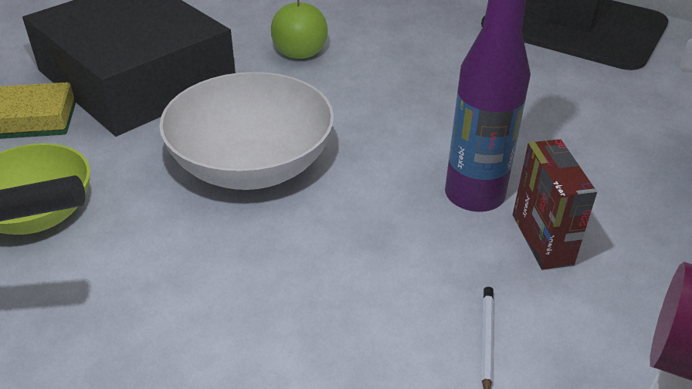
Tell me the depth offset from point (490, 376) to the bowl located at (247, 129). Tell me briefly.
by 23.8cm
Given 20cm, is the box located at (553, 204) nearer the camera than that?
no
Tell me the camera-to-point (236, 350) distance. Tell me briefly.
Close to 56.2cm.
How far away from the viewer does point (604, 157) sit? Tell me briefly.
Point (604, 157) sits about 75.5cm away.
